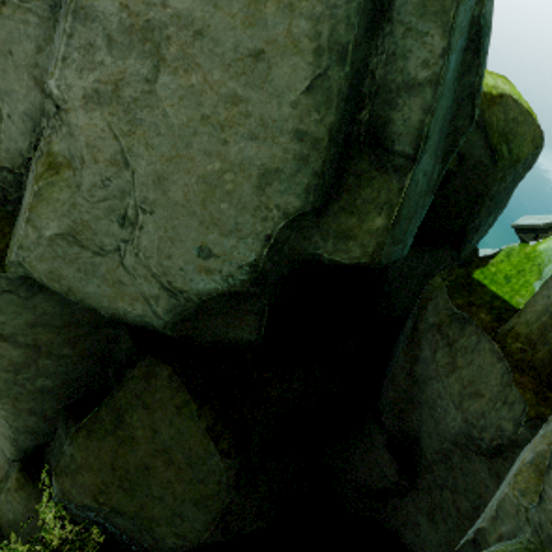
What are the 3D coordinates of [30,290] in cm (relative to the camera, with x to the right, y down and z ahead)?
(-278, 15, 652)

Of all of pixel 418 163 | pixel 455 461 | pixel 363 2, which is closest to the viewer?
pixel 363 2

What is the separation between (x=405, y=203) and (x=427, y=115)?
907mm

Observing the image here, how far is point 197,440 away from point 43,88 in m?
4.14

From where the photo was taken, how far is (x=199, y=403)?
22.5 ft

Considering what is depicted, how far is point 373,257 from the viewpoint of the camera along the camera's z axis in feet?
19.5

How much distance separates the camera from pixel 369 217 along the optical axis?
584 cm

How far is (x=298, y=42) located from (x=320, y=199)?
1.43m

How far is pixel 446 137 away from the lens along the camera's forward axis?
247 inches

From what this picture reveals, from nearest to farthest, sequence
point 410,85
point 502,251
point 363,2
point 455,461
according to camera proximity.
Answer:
point 363,2 < point 410,85 < point 455,461 < point 502,251

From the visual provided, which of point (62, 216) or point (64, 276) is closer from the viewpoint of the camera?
point (62, 216)

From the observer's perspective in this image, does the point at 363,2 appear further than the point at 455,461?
No

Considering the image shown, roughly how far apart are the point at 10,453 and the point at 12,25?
633 cm

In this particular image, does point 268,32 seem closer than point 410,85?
Yes

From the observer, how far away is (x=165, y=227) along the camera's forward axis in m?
5.58

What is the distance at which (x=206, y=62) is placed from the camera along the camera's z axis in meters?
4.85

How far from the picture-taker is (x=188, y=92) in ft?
16.4

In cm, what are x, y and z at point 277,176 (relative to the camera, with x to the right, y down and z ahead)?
(0, -89, 523)

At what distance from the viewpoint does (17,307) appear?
664 centimetres

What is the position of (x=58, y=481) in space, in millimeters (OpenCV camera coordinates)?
(-2779, 2572, 7588)

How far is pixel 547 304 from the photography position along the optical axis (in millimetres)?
6656

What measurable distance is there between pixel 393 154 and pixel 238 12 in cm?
193

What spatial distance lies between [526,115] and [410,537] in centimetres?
607
